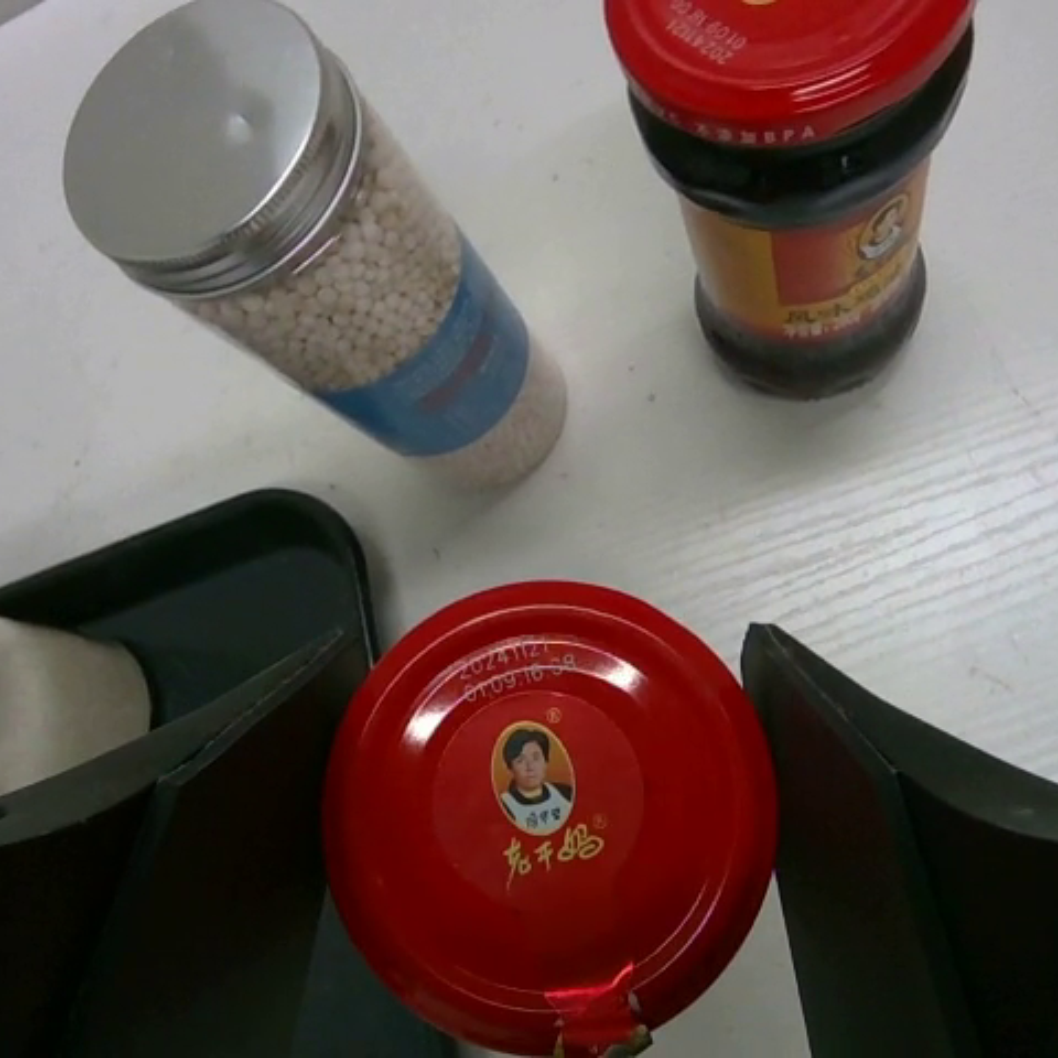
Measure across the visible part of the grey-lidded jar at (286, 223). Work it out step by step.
True size ≈ 15.3 cm
Opposite edges: (117, 54), (532, 468)
Size in pixels = sqrt((532 - 117)^2 + (468 - 54)^2) = 586 px
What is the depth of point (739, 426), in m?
0.271
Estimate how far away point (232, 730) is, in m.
0.091
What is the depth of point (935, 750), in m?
0.087
